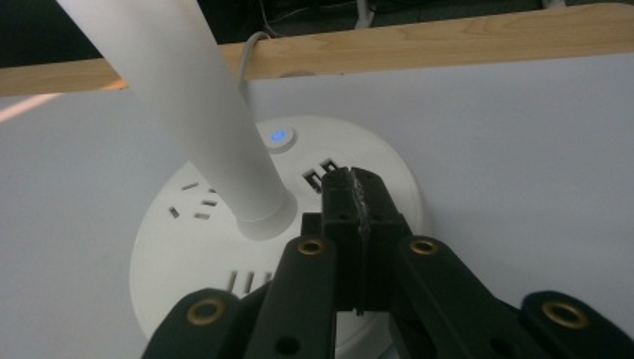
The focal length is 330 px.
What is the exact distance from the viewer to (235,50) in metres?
0.332

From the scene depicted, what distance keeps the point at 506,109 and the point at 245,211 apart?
15.0cm

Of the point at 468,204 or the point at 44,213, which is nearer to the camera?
the point at 468,204

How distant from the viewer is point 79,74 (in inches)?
14.92

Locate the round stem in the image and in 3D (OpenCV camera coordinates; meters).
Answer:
(186, 112), at (-0.031, -0.016, 0.076)

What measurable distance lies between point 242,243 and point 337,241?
0.181 feet

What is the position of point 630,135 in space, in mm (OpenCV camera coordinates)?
(144, -20, 148)

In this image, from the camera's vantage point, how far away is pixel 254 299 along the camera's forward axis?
0.066 metres

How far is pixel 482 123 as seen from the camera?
172 millimetres

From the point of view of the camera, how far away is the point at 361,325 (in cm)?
7.9

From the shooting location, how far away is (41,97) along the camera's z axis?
31.4 centimetres

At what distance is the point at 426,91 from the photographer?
19.7 cm

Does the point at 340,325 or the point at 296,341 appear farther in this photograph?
the point at 340,325

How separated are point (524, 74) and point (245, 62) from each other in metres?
0.199

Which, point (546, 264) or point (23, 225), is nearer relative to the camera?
point (546, 264)

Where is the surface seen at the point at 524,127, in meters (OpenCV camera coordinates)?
(0.106, -0.026, 0.164)

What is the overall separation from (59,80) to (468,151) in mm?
450

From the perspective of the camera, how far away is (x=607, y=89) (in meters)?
0.168
